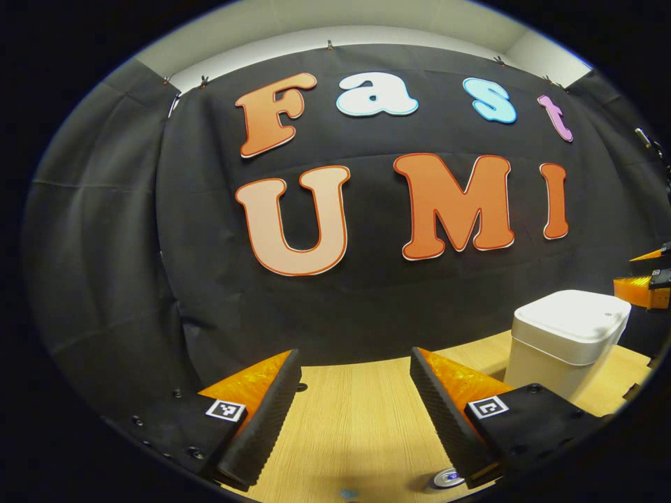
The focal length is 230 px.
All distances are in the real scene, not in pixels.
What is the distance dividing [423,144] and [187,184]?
0.729 meters

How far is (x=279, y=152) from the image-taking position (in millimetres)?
596

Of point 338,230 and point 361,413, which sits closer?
point 361,413

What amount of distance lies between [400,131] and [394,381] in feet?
2.684

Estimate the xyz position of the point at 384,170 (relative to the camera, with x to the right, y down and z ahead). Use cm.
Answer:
(13.2, -25.7, 57.3)

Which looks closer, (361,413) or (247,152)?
(361,413)

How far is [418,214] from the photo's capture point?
574mm

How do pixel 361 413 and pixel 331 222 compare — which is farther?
pixel 331 222

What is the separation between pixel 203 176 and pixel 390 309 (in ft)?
2.477

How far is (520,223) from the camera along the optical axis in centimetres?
52.1

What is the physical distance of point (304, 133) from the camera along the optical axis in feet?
1.903

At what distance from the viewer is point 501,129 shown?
48.5 cm

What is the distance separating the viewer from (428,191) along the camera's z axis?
0.556 m

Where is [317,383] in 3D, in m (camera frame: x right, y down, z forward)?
(-0.062, 0.455, 0.573)

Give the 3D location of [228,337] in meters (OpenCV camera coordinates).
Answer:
(-0.356, 0.315, 0.625)

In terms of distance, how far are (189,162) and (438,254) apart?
2.751 ft

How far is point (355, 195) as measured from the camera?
59.2 cm

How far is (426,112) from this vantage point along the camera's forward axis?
1.708ft

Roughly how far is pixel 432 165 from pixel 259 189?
0.503 meters

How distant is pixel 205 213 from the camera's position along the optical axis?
0.613 meters

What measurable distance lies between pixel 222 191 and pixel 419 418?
0.899 meters
